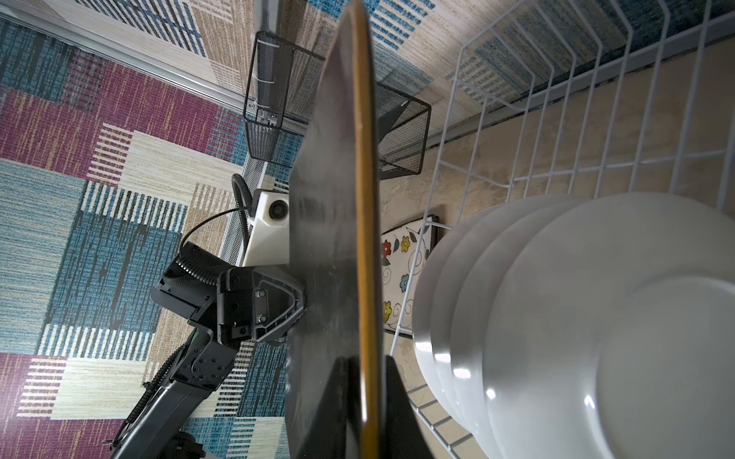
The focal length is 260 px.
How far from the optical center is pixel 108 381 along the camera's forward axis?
649 mm

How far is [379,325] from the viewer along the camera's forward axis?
0.07m

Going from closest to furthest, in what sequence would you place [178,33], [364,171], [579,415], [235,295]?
1. [364,171]
2. [579,415]
3. [235,295]
4. [178,33]

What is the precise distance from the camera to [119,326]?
2.143 ft

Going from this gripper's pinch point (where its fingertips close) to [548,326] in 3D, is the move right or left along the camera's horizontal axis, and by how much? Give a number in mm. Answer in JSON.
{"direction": "right", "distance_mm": 101}

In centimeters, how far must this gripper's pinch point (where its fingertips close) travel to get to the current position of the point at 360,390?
2.9

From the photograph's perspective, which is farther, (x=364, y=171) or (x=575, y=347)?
(x=575, y=347)

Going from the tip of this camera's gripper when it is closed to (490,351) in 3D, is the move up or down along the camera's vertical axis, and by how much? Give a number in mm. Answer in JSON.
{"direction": "down", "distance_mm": 18}

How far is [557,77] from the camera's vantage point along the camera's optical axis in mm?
353

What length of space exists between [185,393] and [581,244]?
40.5 centimetres

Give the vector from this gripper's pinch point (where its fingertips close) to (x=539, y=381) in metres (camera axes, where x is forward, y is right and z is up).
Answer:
(0.045, 0.096, -0.028)

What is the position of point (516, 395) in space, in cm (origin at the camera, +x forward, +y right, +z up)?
(14.3, 8.5, -8.8)

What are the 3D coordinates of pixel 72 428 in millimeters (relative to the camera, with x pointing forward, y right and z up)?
(628, -709, -462)

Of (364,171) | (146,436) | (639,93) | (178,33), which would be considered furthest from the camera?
(178,33)

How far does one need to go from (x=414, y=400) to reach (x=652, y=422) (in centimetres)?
38.5

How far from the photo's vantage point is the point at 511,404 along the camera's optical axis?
14.5 cm

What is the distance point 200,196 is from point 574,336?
0.81 metres

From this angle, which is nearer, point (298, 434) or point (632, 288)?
point (632, 288)

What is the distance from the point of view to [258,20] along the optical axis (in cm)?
34.6

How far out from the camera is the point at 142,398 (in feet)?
1.05

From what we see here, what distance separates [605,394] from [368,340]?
145 mm

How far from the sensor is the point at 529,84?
383mm

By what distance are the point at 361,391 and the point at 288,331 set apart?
7.68 inches

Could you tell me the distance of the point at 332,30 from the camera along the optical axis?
0.41 metres

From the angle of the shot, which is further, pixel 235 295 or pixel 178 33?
pixel 178 33

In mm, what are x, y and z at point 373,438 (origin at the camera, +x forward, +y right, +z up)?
(65, 2, -50)

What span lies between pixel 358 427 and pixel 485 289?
135mm
